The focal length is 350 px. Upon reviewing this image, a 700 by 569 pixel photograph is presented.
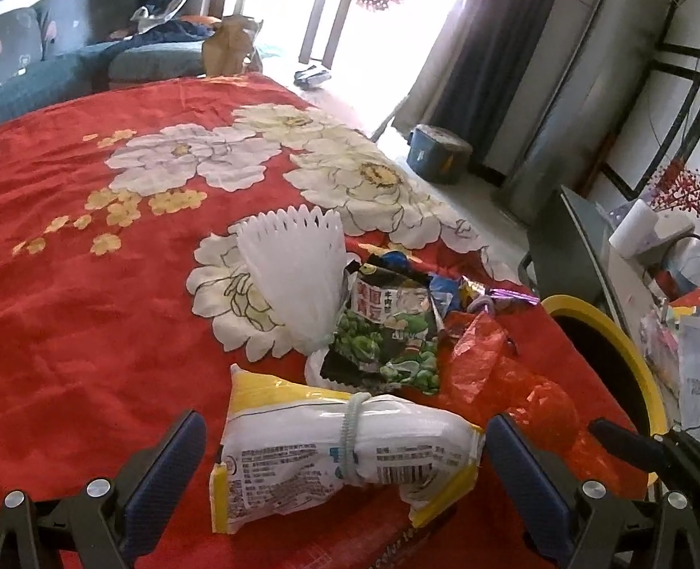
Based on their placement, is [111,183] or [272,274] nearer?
[272,274]

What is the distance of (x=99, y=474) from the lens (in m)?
0.098

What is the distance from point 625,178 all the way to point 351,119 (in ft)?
4.549

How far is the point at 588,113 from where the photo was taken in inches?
50.29

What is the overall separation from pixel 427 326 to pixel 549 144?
1840 millimetres

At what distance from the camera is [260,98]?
431mm

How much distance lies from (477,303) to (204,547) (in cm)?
18.5

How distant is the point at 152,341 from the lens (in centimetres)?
15.0

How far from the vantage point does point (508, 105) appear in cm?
168.5

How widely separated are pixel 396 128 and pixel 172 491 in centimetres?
215.7

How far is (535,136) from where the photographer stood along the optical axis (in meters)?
1.569

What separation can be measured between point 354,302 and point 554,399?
3.89 inches

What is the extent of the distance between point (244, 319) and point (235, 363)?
0.027m

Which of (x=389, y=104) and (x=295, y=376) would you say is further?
(x=389, y=104)

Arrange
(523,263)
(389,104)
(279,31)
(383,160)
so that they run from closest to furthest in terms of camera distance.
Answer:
(383,160) < (389,104) < (523,263) < (279,31)

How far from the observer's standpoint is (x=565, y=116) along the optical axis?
4.466 feet

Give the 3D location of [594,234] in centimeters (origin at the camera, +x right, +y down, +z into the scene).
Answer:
(76.7, -17.7, 89.3)

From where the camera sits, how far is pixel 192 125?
331 mm

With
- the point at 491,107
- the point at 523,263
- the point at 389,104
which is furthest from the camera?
the point at 491,107

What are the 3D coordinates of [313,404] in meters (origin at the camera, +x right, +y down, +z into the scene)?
(-0.011, 0.037, 0.102)

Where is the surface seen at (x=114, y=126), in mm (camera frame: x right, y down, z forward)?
(-268, -191, 304)

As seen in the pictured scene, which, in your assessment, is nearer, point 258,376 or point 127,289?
point 258,376

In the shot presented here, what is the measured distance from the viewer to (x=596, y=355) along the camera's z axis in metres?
0.408
